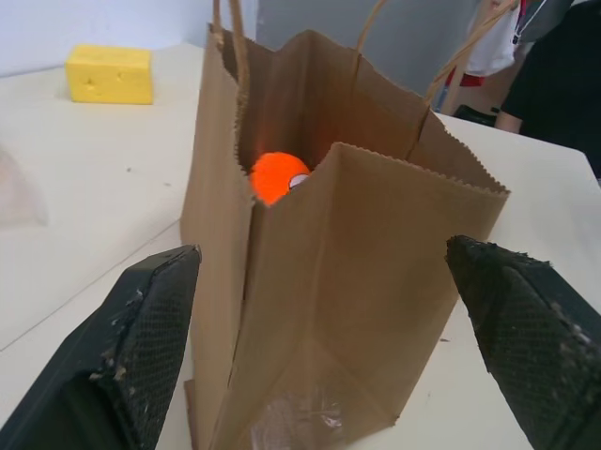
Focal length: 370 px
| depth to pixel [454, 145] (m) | 0.134 |
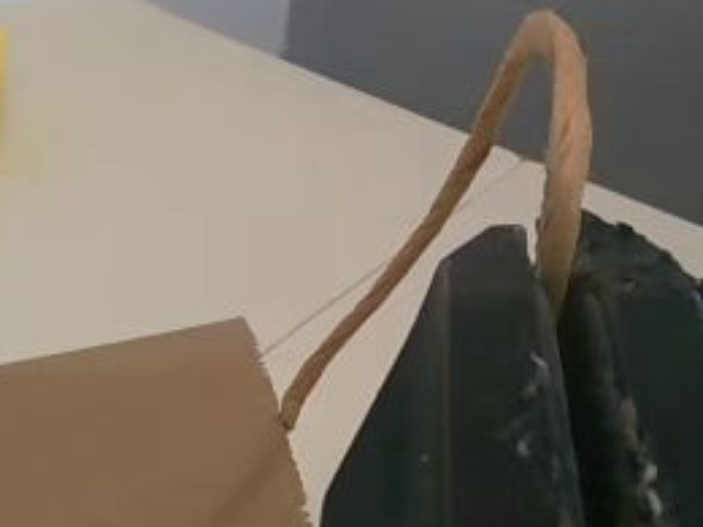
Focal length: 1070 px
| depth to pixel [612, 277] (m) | 0.077 |
